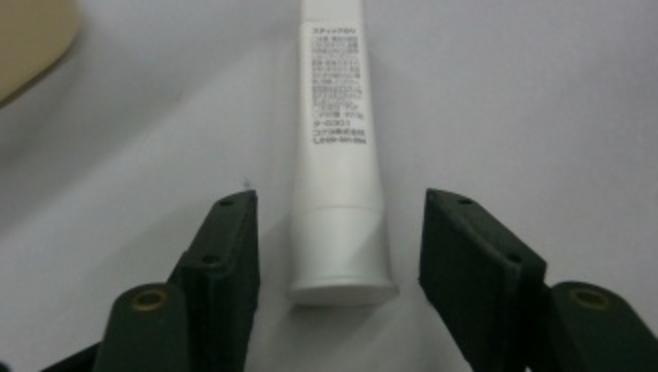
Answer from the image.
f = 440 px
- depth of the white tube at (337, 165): 10.6 cm
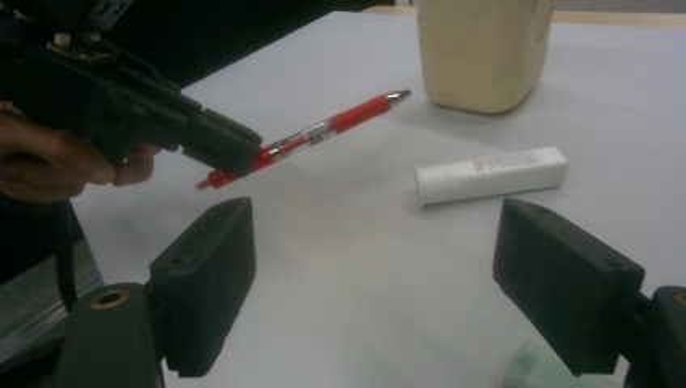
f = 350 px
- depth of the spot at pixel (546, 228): 8.1 cm
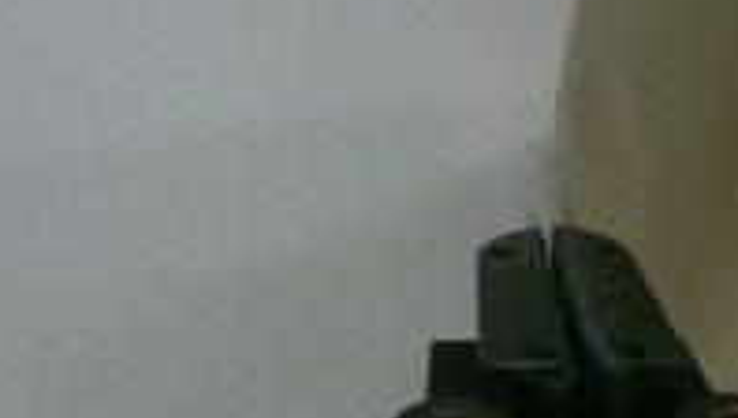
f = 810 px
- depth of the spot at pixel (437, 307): 18.3 cm
